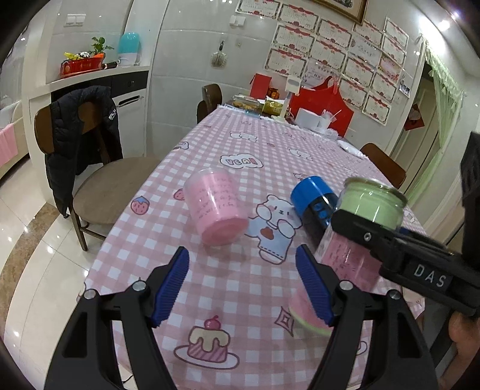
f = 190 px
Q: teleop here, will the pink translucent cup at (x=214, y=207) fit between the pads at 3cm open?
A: No
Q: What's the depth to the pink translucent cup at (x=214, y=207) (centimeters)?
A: 18.2cm or so.
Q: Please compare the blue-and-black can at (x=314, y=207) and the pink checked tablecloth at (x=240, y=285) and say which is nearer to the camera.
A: The pink checked tablecloth is the nearer one.
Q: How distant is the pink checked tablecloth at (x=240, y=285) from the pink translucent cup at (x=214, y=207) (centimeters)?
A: It comes to 8.5cm.
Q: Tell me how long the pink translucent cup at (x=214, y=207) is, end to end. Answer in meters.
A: 0.088m or so.
